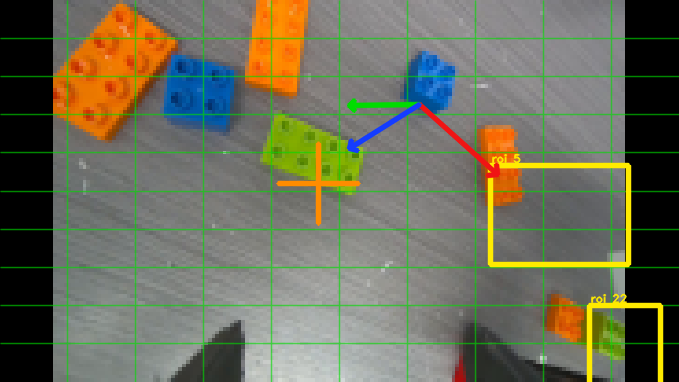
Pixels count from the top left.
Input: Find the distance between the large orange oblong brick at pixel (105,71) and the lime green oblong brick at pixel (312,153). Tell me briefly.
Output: Roughly 114 millimeters.
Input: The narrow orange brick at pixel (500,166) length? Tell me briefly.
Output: around 62 millimeters
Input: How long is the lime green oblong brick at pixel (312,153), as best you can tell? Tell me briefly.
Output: close to 63 millimeters
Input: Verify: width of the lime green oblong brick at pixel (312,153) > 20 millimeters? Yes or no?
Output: Yes.
